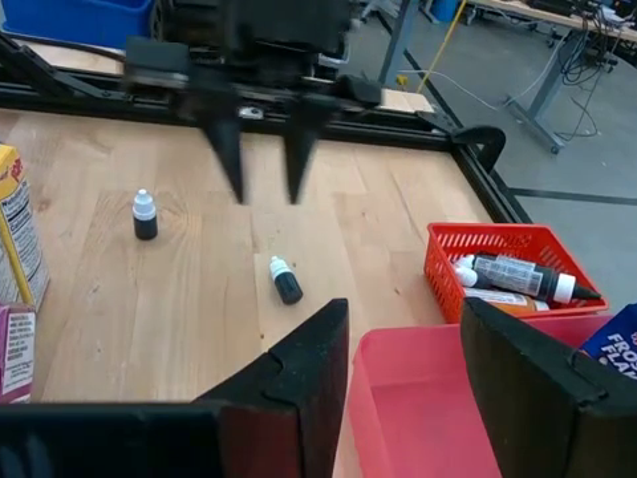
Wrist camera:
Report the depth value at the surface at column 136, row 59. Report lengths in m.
0.258

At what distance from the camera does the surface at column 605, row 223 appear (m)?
2.156

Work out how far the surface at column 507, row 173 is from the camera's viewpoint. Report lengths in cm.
232.3

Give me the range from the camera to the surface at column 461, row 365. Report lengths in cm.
34.5

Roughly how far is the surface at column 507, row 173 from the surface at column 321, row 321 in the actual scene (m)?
2.504

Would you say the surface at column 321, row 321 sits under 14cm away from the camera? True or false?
True.

